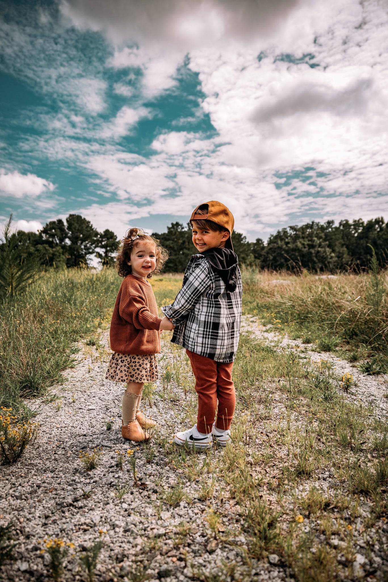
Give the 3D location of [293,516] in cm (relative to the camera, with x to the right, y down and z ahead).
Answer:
(60, 136, 180)

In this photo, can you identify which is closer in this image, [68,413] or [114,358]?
[114,358]

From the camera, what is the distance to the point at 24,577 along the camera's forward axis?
4.84 feet

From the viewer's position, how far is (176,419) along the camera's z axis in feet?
9.81

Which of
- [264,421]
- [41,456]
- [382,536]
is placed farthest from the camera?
[264,421]

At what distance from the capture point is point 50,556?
5.21ft

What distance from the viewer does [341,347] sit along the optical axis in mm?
5523

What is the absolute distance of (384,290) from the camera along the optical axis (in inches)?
250

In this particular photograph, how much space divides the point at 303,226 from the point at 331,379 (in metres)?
43.8

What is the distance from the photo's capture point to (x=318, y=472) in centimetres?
217

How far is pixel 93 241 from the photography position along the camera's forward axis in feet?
150

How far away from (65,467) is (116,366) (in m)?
0.83

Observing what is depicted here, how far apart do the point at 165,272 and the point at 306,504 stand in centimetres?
3838

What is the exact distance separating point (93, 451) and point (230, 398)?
1.22 metres

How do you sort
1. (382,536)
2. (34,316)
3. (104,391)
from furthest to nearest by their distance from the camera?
(34,316)
(104,391)
(382,536)

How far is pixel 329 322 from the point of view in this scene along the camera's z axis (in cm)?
655

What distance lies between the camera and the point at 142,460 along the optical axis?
2379 mm

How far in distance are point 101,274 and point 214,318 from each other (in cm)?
890

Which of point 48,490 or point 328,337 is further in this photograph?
point 328,337

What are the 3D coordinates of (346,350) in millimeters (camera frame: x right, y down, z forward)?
(2710, 1054, 5320)

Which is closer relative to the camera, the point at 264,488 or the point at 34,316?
the point at 264,488

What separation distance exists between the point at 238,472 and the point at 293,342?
162 inches

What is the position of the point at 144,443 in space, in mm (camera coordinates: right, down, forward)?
(-429, 1316, 2582)
